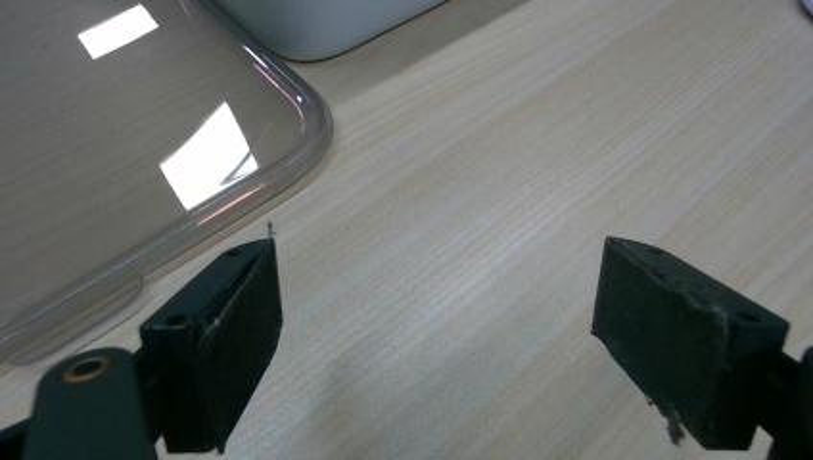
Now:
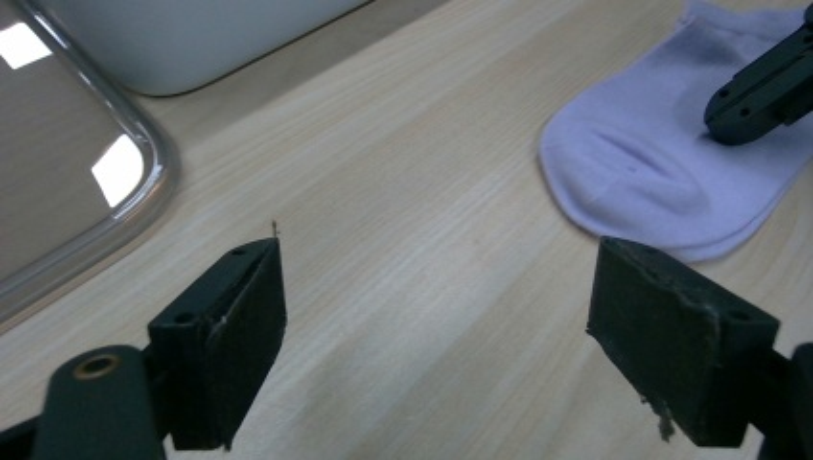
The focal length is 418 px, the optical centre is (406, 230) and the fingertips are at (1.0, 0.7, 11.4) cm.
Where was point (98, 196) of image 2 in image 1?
[267, 142]
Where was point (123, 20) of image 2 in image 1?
out of view
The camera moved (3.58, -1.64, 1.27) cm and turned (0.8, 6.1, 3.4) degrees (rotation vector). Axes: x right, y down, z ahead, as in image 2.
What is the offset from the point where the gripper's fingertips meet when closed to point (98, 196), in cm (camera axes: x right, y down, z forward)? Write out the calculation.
In image 1: (267, 142)
Lens distortion: small
With the camera's turn undone = (267, 142) rotated by (-0.8, -6.1, -3.4) degrees = (211, 154)
Disparity in x = 211 - 98 = 113 px
Pixels from centre = 211 - 406 = -195 px
Depth = (focal length * move right - pixels from centre * move ahead) / disparity = (418 * 3.58 - (-195) * 1.27) / 113 = (1496.44 - (-247.65)) / 113 = 1744.09 / 113 = 15.4 cm
Right of the camera: about -11.5 cm
Down from the camera: about -1.3 cm
Offset = (right, down, depth) - fingertips = (-11.5, -1.3, 15.4) - (1.0, 0.7, 11.4) = (-12.5, -2.0, 4.0) cm
If I closed now, would that point be between the fingertips? no
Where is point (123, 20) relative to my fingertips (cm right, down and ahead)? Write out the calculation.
In image 1: out of view, so can't triangulate
Depth: about 15.9 cm
Right of the camera: about -10.9 cm
Down from the camera: about -8.1 cm
Offset = (right, down, depth) - fingertips = (-10.9, -8.1, 15.9) - (1.0, 0.7, 11.4) = (-11.9, -8.8, 4.5) cm
If I closed now, would that point be between the fingertips? no
